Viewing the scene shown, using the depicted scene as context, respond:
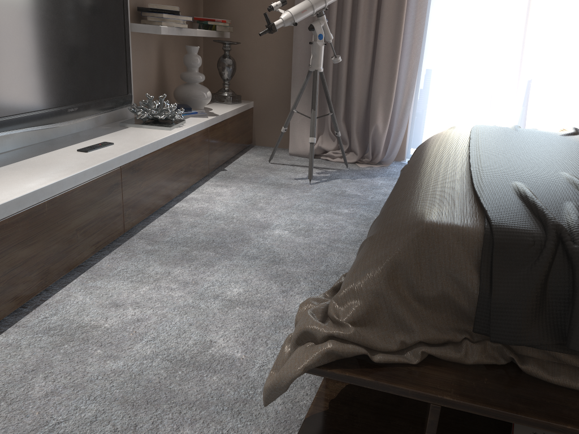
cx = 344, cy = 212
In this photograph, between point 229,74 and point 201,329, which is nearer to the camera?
point 201,329

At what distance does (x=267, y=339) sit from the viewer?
5.36ft

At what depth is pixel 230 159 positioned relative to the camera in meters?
3.88

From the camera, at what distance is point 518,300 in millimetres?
1079

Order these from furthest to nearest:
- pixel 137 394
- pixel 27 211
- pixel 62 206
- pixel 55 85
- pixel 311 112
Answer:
pixel 311 112, pixel 55 85, pixel 62 206, pixel 27 211, pixel 137 394

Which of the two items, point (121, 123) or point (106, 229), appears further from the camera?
point (121, 123)

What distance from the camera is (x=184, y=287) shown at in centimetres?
191

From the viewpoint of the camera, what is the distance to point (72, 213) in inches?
74.1

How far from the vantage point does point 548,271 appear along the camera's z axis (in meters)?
1.08

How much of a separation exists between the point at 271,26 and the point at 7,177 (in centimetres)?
193

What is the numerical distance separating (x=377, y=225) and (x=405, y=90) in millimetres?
2866

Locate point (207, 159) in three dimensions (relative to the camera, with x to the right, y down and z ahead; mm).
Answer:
(-913, -350, 3316)

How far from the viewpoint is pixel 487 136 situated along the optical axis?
213cm

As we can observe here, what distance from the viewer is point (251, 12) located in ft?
13.5

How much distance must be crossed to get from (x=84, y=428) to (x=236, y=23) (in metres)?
3.62

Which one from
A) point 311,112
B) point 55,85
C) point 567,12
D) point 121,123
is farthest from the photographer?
point 567,12

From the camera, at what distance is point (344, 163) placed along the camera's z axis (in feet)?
13.5

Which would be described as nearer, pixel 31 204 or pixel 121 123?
pixel 31 204

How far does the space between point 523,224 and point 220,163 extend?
2.82m

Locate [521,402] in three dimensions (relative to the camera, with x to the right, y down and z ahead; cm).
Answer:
(37, 40, 105)

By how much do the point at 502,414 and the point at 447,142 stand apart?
53.6 inches

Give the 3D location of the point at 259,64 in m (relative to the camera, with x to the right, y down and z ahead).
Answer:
(-0.72, -1.26, 4.23)

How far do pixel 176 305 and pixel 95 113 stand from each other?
1.20 metres
